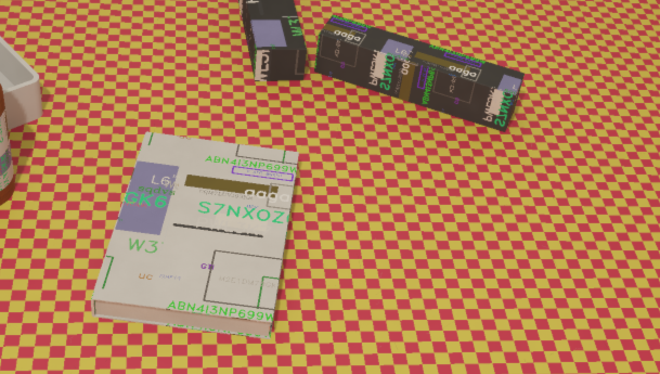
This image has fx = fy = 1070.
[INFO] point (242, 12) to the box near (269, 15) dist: 2.4 inches
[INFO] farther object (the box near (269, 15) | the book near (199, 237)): The box
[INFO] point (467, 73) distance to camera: 38.6 inches
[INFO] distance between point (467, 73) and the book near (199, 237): 12.2 inches
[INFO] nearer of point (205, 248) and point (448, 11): Point (205, 248)
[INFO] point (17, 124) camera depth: 36.5 inches
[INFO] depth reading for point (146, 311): 30.6 inches
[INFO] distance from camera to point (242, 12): 42.5 inches
